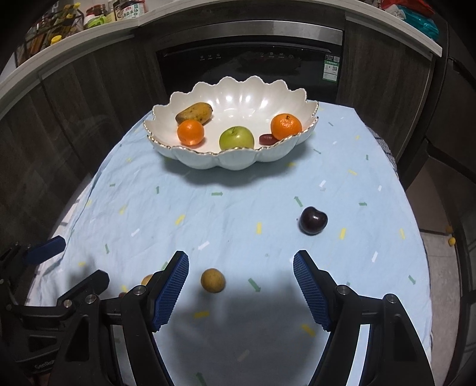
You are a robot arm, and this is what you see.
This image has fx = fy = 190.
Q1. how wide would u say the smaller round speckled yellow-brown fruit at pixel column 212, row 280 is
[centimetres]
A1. 2.2

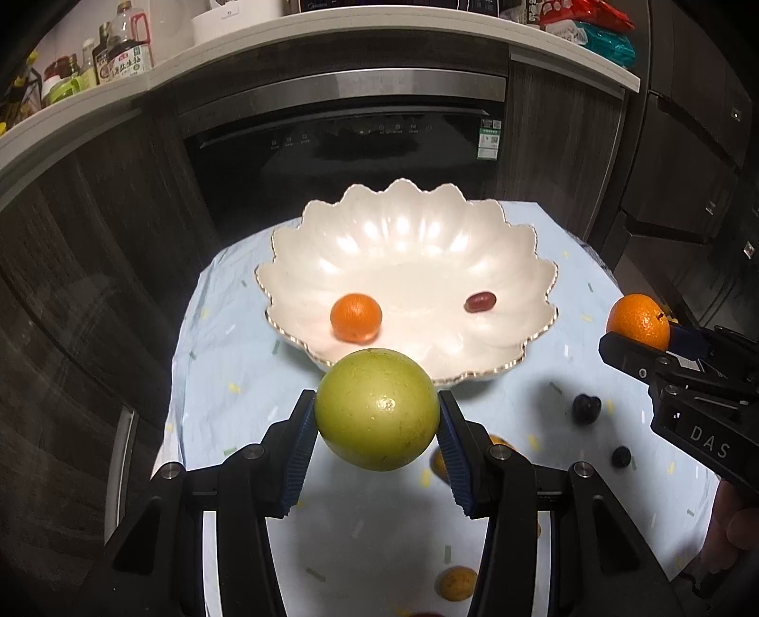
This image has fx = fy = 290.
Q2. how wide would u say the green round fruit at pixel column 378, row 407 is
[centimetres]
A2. 4.4

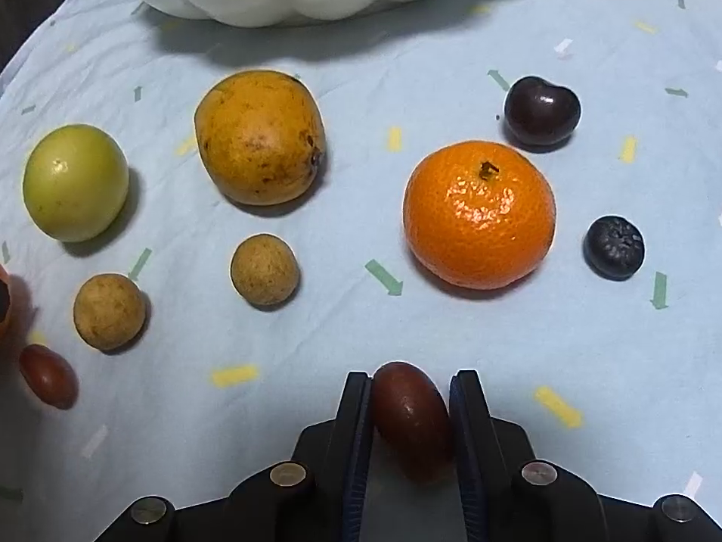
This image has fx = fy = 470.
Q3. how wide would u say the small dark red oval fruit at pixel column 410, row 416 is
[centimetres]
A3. 1.8

